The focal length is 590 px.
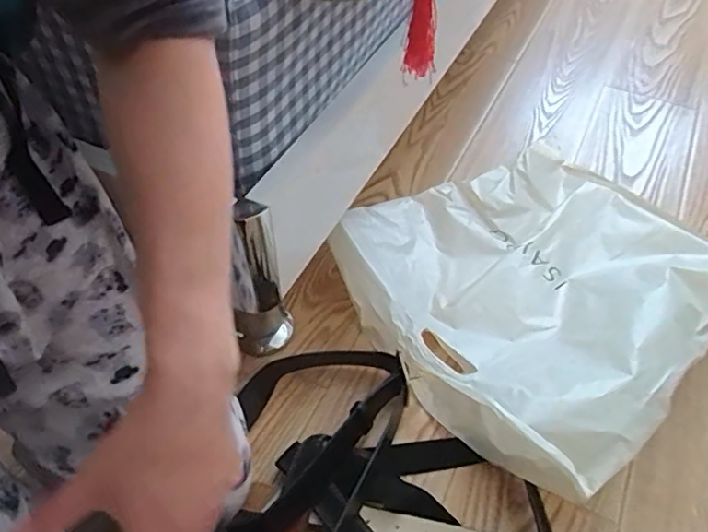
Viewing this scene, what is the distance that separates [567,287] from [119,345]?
567 mm

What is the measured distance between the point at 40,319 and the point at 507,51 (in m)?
1.076

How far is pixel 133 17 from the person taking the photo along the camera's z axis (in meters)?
0.314

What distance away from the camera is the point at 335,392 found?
0.720 metres

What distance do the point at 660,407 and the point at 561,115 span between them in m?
0.648

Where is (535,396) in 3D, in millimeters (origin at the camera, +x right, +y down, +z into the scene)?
(186, 134, 608)

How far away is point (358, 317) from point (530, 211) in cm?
31.1

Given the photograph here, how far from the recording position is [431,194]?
879mm

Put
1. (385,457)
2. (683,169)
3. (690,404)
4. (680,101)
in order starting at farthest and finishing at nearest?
(680,101)
(683,169)
(690,404)
(385,457)

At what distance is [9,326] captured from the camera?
1.492 ft

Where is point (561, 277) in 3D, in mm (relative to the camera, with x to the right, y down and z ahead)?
(278, 16, 791)

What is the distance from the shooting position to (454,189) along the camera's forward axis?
2.910 feet

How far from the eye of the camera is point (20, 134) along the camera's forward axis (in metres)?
0.468

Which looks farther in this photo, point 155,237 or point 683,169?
point 683,169

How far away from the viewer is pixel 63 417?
465 mm

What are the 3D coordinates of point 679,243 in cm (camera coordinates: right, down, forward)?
(46.2, -3.2, 83.8)

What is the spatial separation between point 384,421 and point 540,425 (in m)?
0.171

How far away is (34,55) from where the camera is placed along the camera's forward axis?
477mm

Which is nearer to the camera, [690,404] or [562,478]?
[562,478]

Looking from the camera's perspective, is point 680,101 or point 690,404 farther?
point 680,101

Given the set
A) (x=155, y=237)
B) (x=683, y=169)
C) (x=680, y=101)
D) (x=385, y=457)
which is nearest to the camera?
(x=155, y=237)

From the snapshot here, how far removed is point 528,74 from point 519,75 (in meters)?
0.017

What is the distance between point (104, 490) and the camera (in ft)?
1.088
